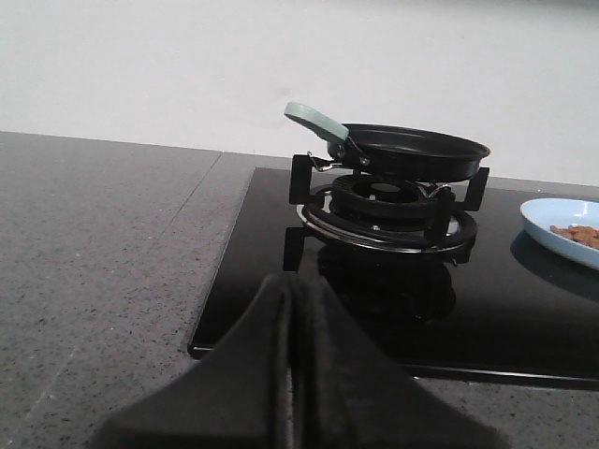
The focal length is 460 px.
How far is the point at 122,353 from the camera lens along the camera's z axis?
254mm

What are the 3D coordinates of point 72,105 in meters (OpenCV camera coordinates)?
(-0.353, -0.153, 0.718)

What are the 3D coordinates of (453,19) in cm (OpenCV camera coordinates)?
(22.5, -27.1, 67.8)

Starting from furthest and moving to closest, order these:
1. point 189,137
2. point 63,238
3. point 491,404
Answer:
point 189,137
point 63,238
point 491,404

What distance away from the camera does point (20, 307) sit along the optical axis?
0.29 meters

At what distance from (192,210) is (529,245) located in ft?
1.12

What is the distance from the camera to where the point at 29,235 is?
0.39 m

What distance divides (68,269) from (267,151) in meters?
0.45

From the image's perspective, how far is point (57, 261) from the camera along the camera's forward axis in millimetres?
348

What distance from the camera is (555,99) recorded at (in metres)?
0.72

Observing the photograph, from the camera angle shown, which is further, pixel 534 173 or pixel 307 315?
pixel 534 173

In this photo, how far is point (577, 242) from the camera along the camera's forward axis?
0.40 meters

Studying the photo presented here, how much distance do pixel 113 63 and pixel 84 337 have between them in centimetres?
54.3

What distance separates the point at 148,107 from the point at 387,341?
22.74 inches

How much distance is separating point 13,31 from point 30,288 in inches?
21.33

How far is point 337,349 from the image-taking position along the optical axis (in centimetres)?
8.2

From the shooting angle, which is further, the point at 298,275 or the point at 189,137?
the point at 189,137

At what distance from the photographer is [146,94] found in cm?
71.3

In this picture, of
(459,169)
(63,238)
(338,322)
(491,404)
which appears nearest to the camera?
(338,322)

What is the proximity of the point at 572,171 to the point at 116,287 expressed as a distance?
2.393 feet

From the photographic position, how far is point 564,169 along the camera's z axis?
2.482 feet

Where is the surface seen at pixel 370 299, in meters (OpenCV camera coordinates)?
(0.049, 0.068, 0.325)

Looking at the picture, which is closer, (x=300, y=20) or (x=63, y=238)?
(x=63, y=238)
